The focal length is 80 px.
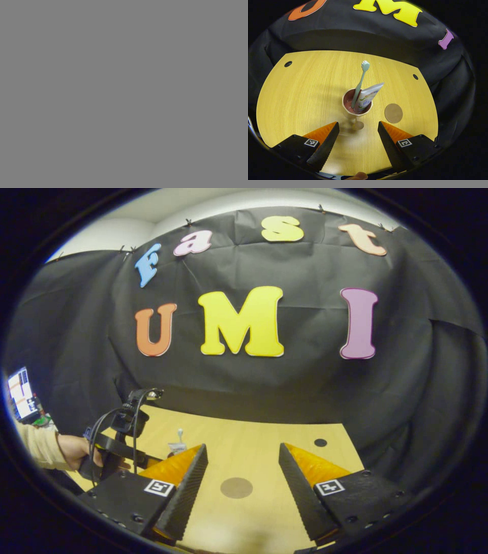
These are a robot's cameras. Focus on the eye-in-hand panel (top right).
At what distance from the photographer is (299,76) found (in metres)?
0.249

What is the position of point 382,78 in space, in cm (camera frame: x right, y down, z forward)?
(7.2, -6.4, 38.2)

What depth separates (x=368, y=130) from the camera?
0.232 m

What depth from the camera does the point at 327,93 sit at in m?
0.258

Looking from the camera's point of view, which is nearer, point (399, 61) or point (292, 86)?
point (292, 86)

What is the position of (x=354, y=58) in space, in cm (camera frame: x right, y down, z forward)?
(-7.2, -19.6, 40.7)

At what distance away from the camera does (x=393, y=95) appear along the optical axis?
341 millimetres

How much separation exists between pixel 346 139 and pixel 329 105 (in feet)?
0.454

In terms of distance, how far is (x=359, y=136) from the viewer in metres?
0.214

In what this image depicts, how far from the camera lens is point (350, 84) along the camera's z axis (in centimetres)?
31.3

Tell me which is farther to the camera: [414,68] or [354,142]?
[414,68]

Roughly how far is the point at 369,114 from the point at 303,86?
0.282 meters

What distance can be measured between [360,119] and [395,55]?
479 mm

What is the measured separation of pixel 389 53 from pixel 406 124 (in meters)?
0.461

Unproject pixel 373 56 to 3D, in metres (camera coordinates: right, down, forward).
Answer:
(0.036, -0.249, 0.473)

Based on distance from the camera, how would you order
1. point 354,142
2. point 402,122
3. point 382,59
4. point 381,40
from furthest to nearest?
point 382,59, point 381,40, point 402,122, point 354,142

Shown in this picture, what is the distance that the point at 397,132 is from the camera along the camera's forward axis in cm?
10.1

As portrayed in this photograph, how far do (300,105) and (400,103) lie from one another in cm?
40.1

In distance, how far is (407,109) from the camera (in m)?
0.325

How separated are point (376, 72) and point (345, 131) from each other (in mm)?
327

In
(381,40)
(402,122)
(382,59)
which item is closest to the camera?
(402,122)

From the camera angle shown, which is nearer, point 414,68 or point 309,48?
point 309,48

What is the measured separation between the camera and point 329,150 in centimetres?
7.4
